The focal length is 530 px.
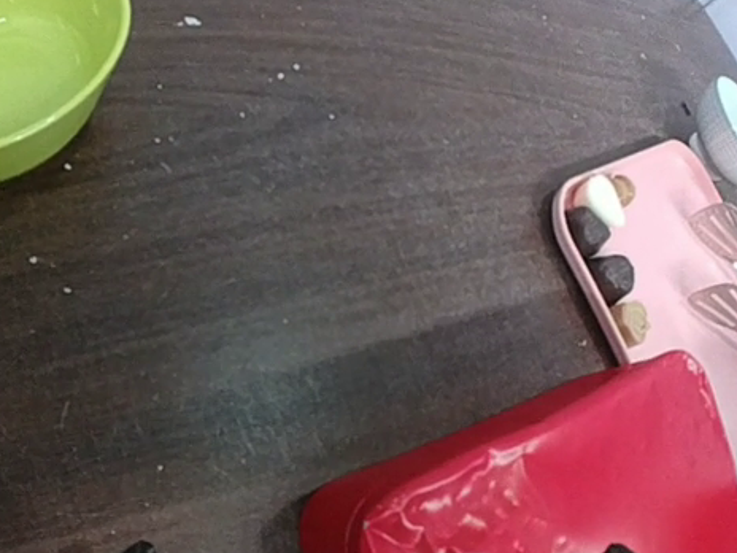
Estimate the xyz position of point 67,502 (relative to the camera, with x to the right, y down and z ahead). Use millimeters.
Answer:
(-104, 76, 153)

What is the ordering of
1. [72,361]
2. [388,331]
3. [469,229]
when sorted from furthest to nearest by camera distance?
1. [469,229]
2. [388,331]
3. [72,361]

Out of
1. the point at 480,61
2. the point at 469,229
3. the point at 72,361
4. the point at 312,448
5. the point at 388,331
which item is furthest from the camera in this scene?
the point at 480,61

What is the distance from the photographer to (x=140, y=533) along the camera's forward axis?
0.525 ft

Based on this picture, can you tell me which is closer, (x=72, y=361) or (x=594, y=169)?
(x=72, y=361)

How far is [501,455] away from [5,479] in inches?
6.56

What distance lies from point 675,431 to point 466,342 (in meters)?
0.103

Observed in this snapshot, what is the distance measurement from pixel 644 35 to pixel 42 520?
60.7 centimetres

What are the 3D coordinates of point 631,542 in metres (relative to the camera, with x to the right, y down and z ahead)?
(0.096, 0.096, 0.162)

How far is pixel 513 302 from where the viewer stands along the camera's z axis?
0.860 ft

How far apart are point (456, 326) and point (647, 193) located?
0.210 metres

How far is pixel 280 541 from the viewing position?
7.04 inches

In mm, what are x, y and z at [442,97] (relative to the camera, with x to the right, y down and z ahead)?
(42, -102, 292)

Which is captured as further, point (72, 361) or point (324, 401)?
point (324, 401)

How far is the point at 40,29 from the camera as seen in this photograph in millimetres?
190

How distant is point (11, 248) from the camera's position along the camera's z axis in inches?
6.79

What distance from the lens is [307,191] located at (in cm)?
23.4

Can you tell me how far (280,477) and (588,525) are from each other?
112 millimetres

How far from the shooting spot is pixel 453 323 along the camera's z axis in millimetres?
242

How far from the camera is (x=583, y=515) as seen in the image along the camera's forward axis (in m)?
0.158

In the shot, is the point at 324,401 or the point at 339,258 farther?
the point at 339,258

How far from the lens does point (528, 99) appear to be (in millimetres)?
328

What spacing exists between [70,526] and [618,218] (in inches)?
12.37
